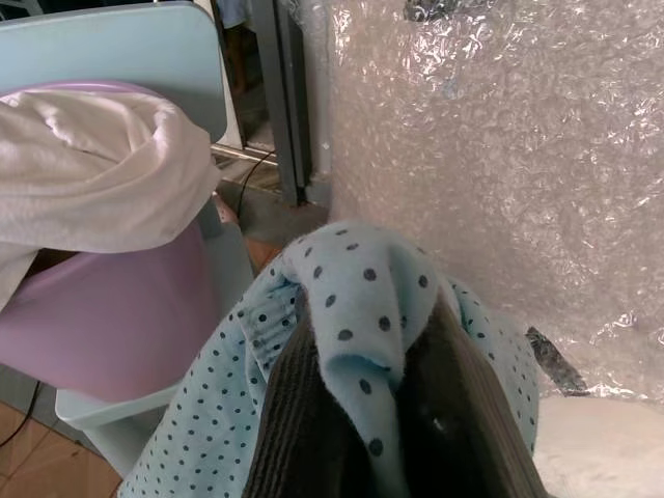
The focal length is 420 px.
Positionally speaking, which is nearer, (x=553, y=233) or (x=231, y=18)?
(x=553, y=233)

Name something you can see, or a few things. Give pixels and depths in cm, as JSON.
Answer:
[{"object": "dotted blue cloth", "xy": [353, 310], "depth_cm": 6.0}]

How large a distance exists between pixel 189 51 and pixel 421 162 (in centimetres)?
40.6

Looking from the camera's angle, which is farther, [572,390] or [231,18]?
[231,18]

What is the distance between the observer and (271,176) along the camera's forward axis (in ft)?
3.928

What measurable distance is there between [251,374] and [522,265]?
20.0 centimetres

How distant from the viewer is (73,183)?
293 mm

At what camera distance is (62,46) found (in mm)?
489

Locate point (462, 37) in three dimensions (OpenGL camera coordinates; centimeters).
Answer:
(6.2, 9.7, -19.8)

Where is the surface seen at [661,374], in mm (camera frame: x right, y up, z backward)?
(191, -75, -243)

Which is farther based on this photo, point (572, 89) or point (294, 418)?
point (572, 89)

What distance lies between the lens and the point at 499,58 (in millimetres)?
195

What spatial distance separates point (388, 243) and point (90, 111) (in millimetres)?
366

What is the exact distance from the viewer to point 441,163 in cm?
24.2

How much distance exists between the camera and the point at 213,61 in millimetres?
540

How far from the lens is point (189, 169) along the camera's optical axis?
0.359 metres

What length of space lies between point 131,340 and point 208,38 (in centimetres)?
36.9

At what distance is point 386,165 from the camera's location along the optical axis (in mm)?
265
